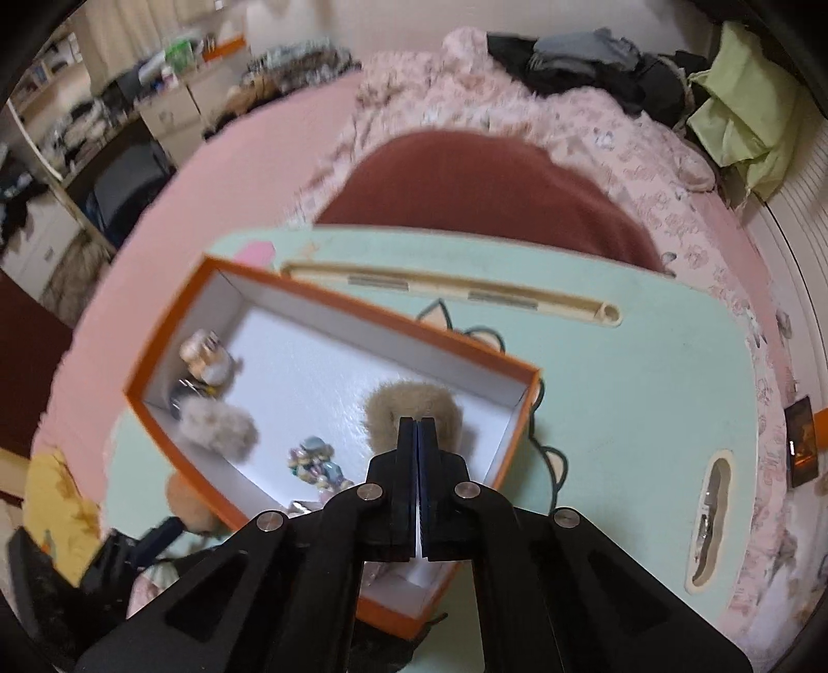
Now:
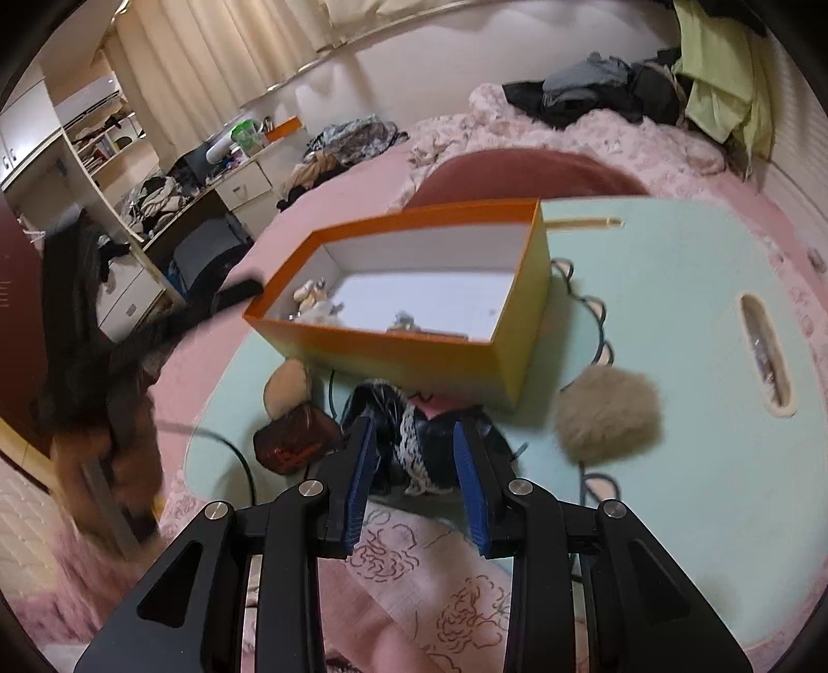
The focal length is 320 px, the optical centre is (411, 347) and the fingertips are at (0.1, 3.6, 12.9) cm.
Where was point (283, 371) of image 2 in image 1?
[182, 484]
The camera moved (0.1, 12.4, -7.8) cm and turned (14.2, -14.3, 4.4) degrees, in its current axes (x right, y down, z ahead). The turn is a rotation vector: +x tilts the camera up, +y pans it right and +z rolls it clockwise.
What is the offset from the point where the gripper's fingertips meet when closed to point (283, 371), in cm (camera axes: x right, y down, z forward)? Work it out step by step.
Match in image 1: (182, 484)
Lens distortion: too large to triangulate
Depth ≈ 24.7 cm
Right of the camera ≈ -10.5 cm
Down from the camera ≈ 1.9 cm
From the fingertips = (right, down, depth) - fingertips = (-10.5, 1.9, 24.7) - (0.1, 3.6, 12.9) = (-10.6, -1.7, 11.8) cm
Between the fingers? no
